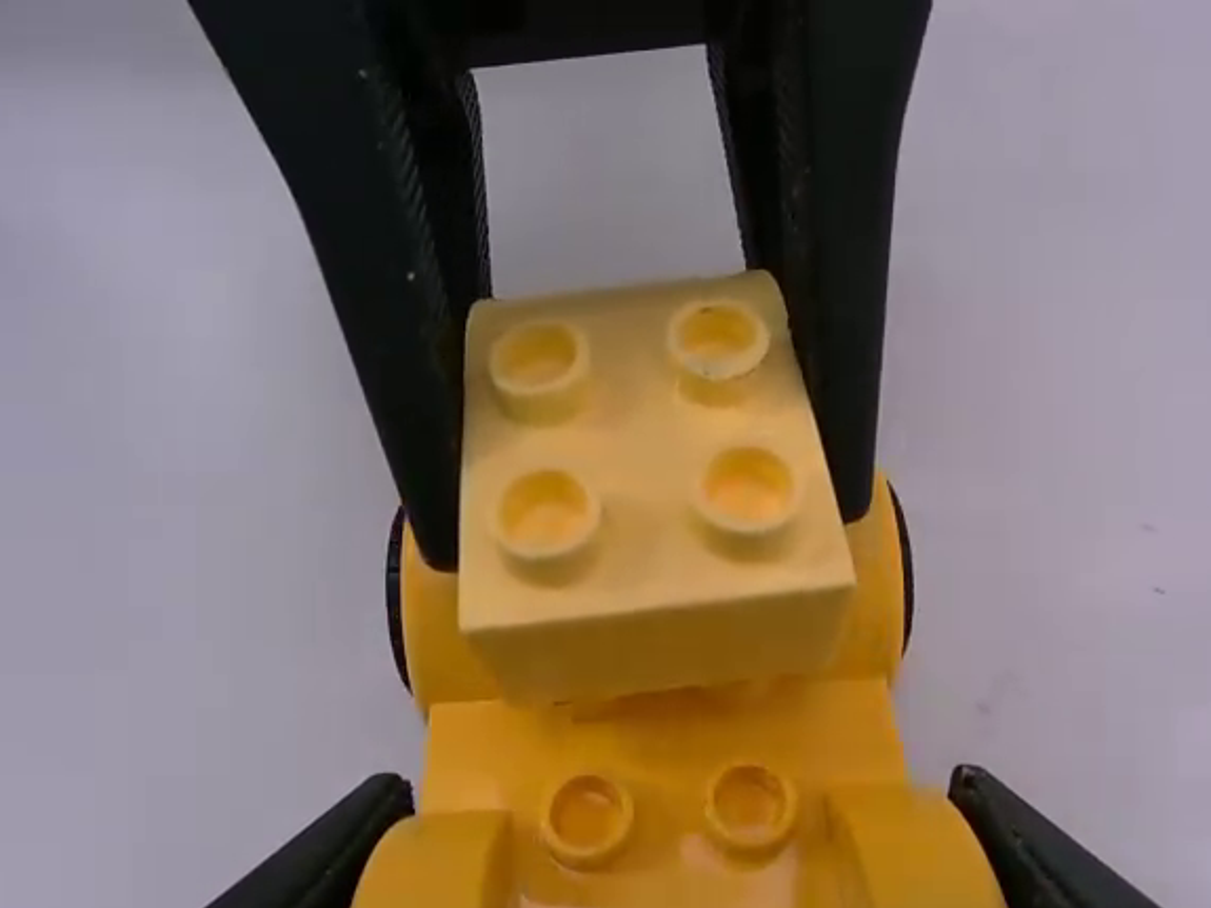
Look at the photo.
Q: how wide would u say the pale block at (649, 475) is
Measure in inches. Answer in JSON.
A: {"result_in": 1.3}
